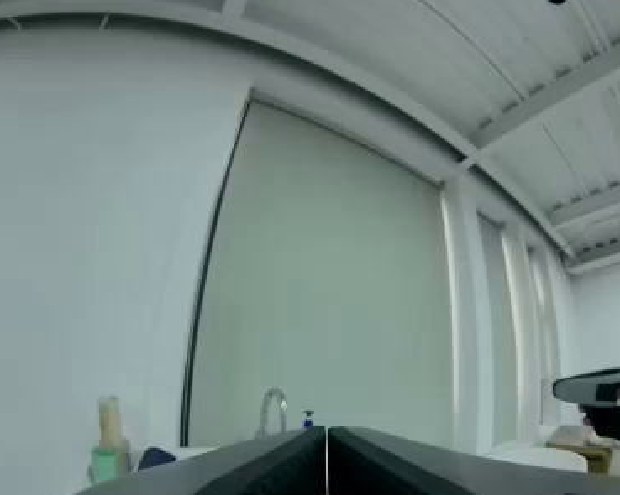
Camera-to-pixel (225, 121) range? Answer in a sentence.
As far as I can tell, pixel (225, 121) is 3.6 ft from the camera.
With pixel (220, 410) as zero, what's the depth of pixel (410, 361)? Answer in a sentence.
The additional distance from the camera to pixel (410, 361), beyond pixel (220, 410), is 1.5 ft.
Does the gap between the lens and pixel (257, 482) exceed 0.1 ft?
yes
